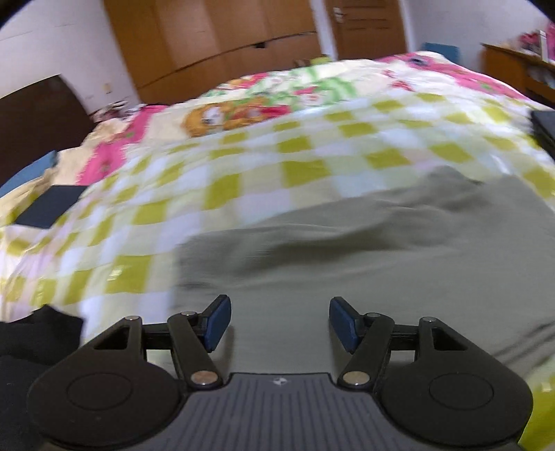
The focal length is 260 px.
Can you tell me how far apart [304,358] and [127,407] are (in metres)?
0.127

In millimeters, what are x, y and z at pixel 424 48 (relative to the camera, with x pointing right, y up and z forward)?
(1550, 2078, 1867)

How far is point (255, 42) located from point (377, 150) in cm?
204.1

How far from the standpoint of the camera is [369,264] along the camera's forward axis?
0.642 feet

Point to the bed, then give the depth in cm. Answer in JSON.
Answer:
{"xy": [312, 146], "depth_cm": 38.1}

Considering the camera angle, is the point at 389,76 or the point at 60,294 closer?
the point at 60,294

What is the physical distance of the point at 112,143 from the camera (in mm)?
719

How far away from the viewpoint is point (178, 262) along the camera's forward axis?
0.242 metres

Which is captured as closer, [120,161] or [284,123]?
[284,123]

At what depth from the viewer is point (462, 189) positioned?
231 mm

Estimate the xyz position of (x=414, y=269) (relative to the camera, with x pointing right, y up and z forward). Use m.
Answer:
(0.104, -0.021, 0.181)

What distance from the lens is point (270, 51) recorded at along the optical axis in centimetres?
173.7

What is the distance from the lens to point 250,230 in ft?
0.753

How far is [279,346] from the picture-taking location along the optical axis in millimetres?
164

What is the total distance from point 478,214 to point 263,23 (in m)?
2.226

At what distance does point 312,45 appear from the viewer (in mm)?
1735

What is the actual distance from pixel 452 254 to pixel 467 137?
276 millimetres

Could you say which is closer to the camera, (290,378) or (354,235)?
(290,378)
